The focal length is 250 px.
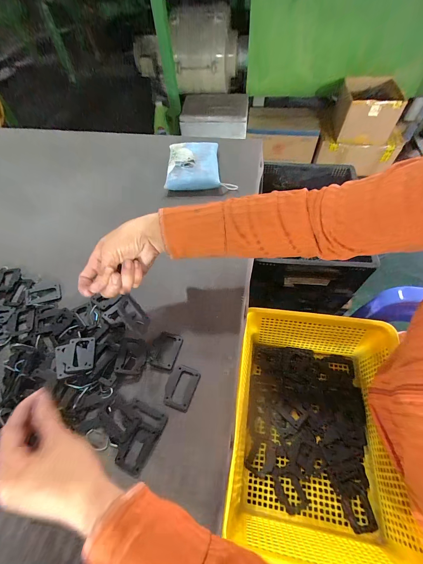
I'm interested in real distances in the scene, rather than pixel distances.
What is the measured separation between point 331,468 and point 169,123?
184.2cm

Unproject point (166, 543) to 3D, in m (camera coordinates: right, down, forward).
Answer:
(-0.035, 0.202, 0.193)

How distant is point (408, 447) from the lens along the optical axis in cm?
22.3

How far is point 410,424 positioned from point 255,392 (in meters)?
0.26

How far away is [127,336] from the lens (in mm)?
364

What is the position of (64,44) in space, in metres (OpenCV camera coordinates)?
(-1.160, -1.880, 1.976)

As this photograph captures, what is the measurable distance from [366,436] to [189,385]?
293mm

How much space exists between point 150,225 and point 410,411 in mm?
324

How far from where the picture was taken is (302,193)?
30.7 cm

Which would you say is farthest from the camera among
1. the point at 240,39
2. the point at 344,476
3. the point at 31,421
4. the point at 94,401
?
the point at 240,39

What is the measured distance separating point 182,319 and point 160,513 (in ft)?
0.73

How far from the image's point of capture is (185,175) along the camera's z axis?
0.54m

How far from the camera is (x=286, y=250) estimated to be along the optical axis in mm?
330

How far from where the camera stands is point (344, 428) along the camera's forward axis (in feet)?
1.31

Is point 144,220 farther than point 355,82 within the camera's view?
No

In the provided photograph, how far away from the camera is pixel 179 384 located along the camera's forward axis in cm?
33.5

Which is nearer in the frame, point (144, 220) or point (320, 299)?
point (144, 220)

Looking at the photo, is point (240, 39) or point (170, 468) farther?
point (240, 39)

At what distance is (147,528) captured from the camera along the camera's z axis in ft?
0.64

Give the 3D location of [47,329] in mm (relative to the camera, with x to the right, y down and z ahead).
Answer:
(-247, 72, 378)

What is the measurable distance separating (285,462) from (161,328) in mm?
282

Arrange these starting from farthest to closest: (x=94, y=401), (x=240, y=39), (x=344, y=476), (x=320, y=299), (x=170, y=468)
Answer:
(x=240, y=39) → (x=320, y=299) → (x=344, y=476) → (x=94, y=401) → (x=170, y=468)

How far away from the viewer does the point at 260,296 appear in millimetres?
636
